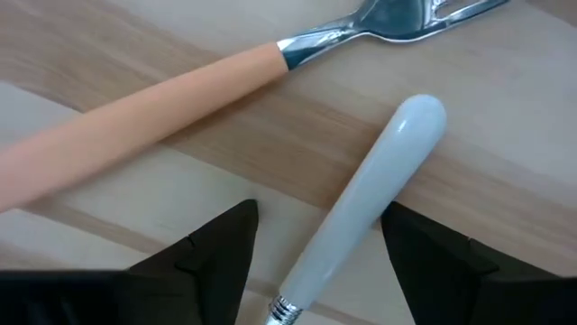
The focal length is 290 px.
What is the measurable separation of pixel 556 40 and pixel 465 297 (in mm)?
81

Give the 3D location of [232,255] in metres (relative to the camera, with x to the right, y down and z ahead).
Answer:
(-0.016, 0.025, 0.079)

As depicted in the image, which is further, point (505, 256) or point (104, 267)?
point (104, 267)

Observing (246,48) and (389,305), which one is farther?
(389,305)

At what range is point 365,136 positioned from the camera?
9.5 cm

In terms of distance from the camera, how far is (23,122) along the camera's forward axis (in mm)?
93

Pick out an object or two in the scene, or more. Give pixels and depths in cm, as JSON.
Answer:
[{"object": "white-handled fork", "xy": [361, 193], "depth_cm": 9.3}, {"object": "orange-handled fork", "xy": [181, 86], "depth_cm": 8.7}]

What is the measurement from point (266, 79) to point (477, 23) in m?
0.064

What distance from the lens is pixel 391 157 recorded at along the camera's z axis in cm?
8.9

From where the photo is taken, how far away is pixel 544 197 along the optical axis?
10.1cm

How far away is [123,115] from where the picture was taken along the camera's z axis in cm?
8.7

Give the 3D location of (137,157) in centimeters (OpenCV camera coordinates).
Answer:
(-5.2, -0.2, 9.7)

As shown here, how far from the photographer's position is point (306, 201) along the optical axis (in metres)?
0.102

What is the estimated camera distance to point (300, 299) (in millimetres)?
102

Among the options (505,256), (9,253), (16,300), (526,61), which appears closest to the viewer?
(16,300)

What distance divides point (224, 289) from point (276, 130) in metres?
0.049

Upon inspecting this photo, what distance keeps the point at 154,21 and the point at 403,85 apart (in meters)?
0.077

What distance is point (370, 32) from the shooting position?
85mm
